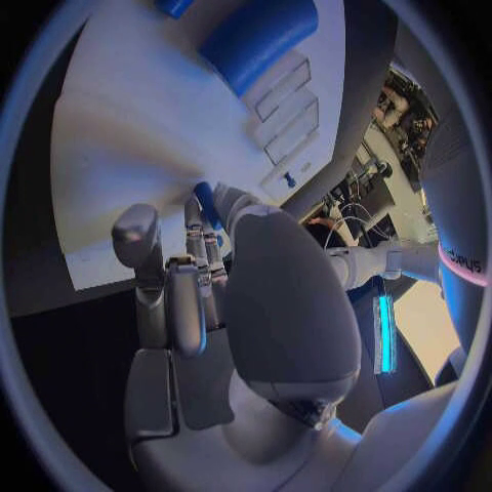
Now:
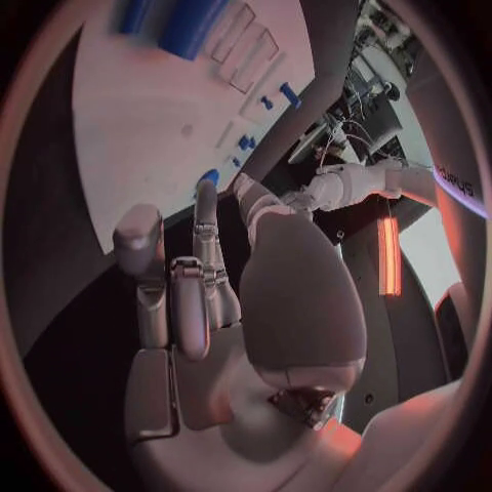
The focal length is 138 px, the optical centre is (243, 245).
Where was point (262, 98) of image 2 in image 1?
[286, 174]
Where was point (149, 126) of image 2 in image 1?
[157, 166]
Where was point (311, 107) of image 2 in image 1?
[319, 187]
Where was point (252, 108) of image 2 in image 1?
[274, 182]
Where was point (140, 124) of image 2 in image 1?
[146, 158]
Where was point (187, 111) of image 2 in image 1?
[208, 164]
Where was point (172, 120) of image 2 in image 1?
[188, 170]
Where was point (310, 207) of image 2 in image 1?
hidden
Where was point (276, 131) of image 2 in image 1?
[285, 208]
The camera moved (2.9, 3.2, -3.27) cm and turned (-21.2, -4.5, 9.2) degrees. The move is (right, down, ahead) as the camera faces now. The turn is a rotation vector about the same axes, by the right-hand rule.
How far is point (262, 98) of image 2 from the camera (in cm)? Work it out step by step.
Same point in image 1: (286, 174)
Lens distortion: too large to triangulate
Estimated depth ≈ 18.4 cm
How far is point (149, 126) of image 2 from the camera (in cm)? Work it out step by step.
Same point in image 1: (157, 166)
Lens distortion: too large to triangulate
Estimated depth ≈ 10.3 cm
